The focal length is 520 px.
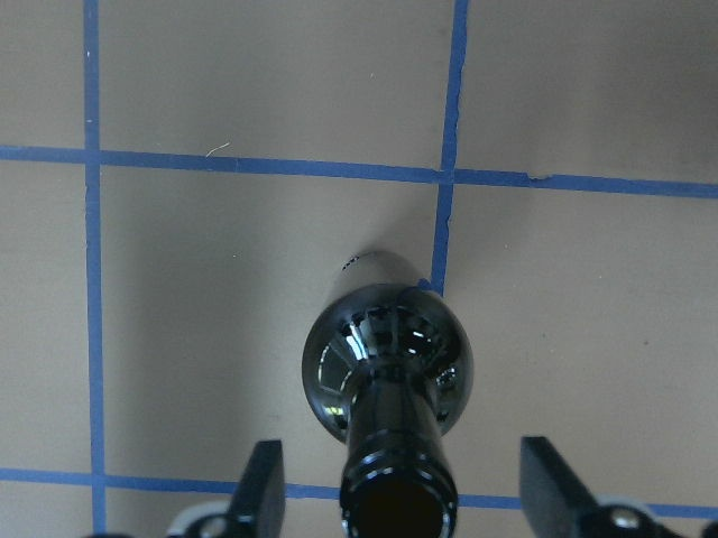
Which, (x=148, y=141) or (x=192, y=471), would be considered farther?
(x=192, y=471)

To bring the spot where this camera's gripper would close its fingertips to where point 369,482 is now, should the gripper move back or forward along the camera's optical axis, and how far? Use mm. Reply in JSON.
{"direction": "back", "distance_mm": 35}

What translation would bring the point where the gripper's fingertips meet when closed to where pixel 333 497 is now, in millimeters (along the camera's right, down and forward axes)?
(-35, 115, 231)

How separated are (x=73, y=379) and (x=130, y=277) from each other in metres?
0.09

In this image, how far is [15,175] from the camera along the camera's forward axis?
354 millimetres

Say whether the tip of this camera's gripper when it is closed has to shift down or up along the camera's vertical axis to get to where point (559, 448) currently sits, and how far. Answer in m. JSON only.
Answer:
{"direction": "down", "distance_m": 0.076}

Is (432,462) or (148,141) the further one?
(148,141)

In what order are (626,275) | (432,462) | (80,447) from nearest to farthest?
(432,462) < (626,275) < (80,447)

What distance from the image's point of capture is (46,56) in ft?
1.12

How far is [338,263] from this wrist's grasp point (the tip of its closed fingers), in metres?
0.21

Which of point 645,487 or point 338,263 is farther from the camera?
point 645,487

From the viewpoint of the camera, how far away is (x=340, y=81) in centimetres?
34.3

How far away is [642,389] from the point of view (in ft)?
1.23

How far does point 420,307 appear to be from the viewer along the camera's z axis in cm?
20.7

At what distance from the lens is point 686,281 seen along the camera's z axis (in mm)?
363

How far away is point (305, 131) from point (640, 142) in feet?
0.74

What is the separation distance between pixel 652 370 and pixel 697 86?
0.649 ft

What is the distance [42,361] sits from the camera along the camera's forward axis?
375 millimetres

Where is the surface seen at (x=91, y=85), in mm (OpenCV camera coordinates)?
(-183, -120, 344)

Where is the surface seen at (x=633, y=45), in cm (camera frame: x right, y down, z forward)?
(17.5, -14.5, 33.8)

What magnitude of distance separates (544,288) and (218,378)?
24.2 cm

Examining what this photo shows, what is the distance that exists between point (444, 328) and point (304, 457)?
23.0 cm

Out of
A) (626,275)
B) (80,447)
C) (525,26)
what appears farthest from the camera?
(80,447)

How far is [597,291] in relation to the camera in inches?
14.35

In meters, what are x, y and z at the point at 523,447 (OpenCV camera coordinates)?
(0.047, 0.055, 0.155)

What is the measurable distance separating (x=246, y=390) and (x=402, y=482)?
275 mm

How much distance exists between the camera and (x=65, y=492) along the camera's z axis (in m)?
0.39
